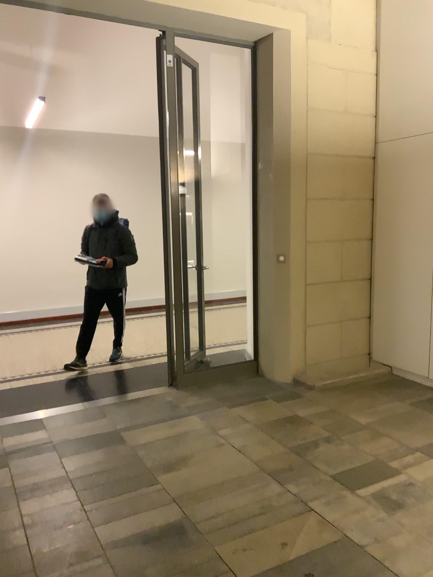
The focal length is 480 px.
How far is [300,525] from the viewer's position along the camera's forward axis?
94.6 inches

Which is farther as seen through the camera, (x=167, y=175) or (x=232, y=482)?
(x=167, y=175)

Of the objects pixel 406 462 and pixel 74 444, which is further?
pixel 74 444

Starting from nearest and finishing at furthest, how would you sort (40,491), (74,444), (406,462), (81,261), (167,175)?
1. (40,491)
2. (406,462)
3. (74,444)
4. (167,175)
5. (81,261)

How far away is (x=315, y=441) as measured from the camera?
3291 millimetres

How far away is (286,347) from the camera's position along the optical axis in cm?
443

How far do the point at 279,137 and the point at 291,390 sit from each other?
7.40 feet

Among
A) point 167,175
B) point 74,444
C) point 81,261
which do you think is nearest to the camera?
point 74,444

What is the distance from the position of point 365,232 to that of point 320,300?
0.85 meters

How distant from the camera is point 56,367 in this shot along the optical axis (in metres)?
4.90

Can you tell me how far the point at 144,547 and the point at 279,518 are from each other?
0.69 m

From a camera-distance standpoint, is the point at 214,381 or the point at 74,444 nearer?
the point at 74,444

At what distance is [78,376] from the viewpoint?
4672 millimetres

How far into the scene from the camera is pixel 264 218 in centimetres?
449

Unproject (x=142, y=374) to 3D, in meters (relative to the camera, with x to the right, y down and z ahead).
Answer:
(-0.72, 0.91, 4.73)

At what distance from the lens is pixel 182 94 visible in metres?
4.71

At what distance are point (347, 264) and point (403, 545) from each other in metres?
2.88

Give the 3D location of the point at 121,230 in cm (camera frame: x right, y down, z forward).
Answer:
(-97, -54, 496)

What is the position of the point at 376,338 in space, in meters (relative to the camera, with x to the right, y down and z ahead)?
(1.63, 0.57, 4.86)

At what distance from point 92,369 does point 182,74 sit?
3.03m

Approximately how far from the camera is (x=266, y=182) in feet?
14.5

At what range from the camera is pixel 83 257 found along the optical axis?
15.8ft

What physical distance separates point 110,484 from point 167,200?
7.80 ft
